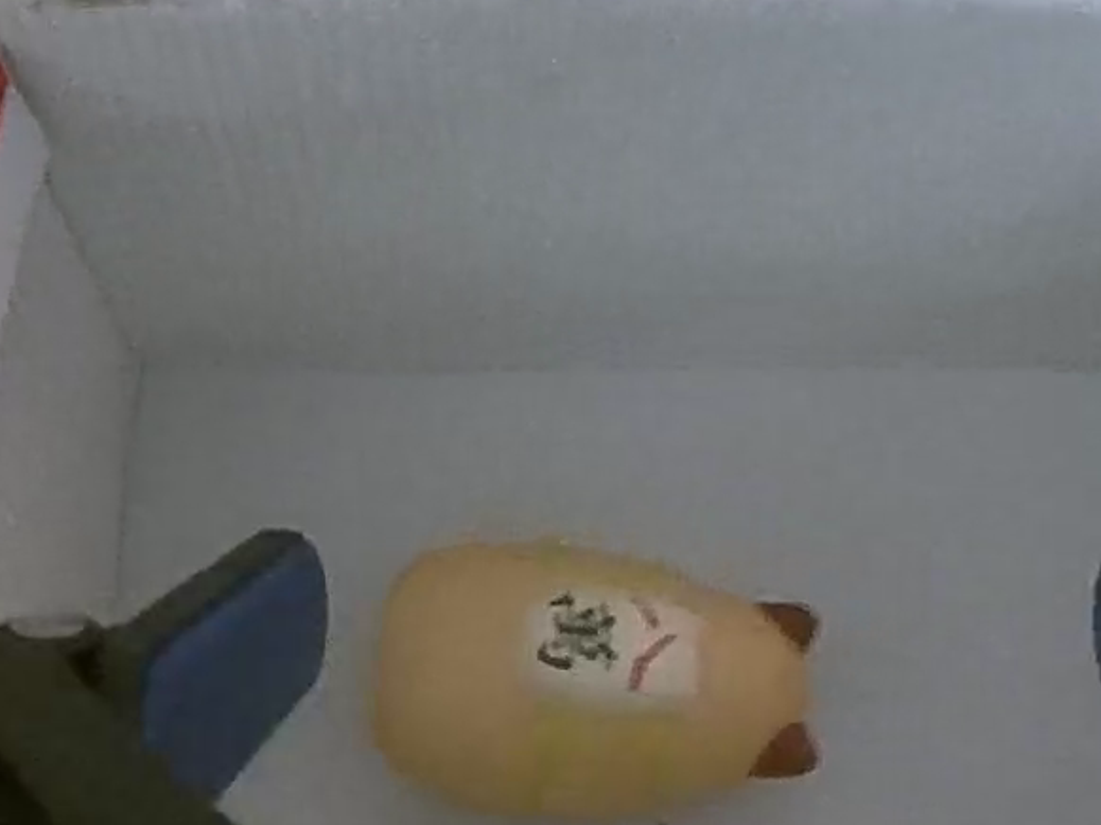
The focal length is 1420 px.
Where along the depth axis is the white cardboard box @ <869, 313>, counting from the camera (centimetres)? It's roughly 28.9 centimetres from the lens.
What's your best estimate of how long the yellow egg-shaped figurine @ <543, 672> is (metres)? Best guess, 0.073 metres.
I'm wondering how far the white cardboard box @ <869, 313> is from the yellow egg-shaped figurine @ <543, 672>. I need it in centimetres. That's roughly 10.7 centimetres.
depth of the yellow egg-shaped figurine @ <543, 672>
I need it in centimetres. It's roughly 21.7 centimetres from the lens.
